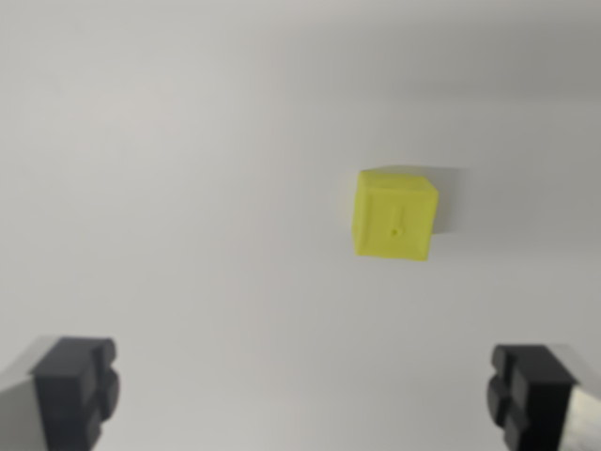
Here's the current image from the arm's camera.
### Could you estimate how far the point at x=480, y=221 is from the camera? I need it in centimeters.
About 40.4cm from the camera.

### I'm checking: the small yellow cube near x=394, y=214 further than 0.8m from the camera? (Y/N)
N

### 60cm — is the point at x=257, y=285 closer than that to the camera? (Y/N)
Y

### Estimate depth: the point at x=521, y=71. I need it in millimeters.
Roughly 364mm.

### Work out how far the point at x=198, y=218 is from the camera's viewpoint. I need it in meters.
Close to 0.407m.

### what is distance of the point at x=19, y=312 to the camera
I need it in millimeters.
I'd say 439mm.

